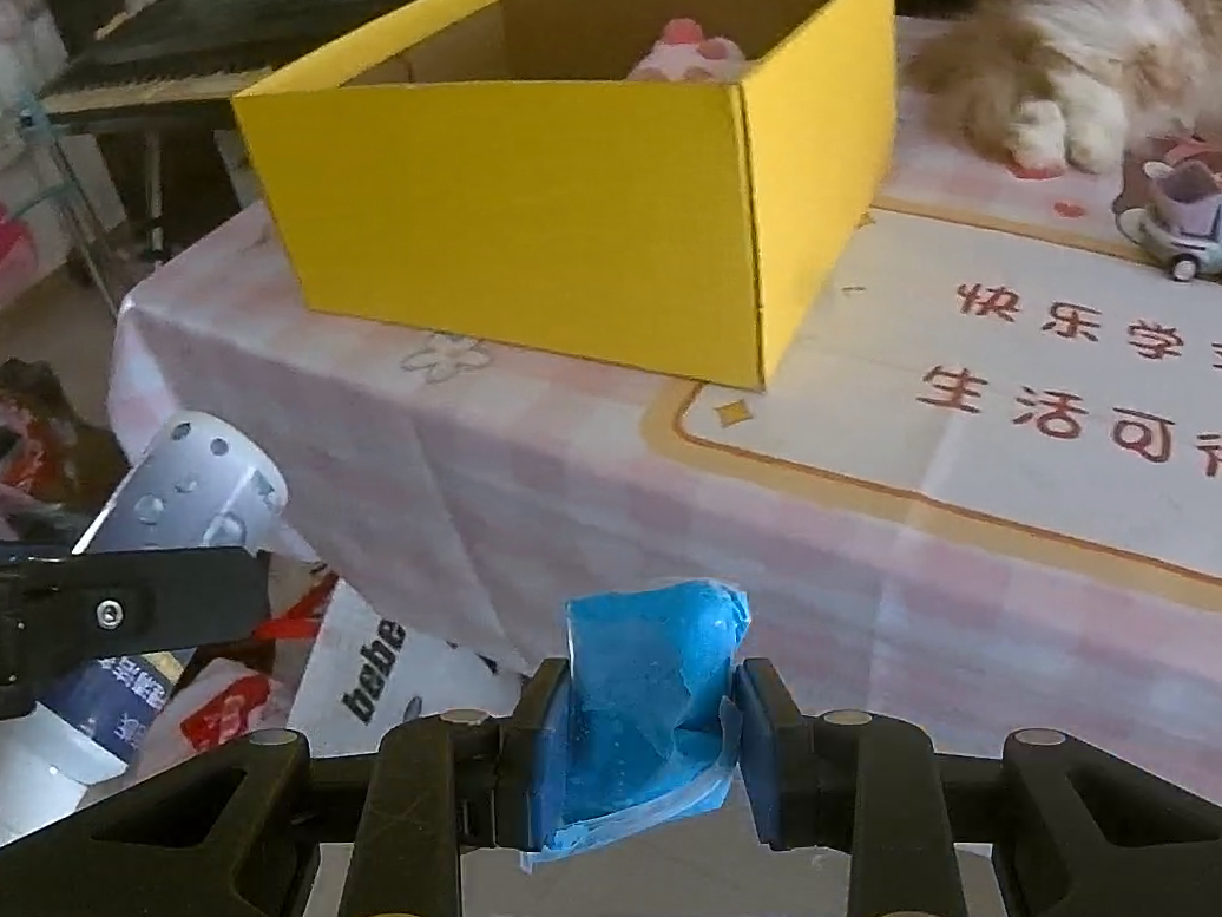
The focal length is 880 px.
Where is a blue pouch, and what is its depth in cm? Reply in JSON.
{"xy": [654, 742], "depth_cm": 12.6}
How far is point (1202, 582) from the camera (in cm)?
23.2
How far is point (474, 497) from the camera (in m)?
0.358
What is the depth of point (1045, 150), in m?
0.424
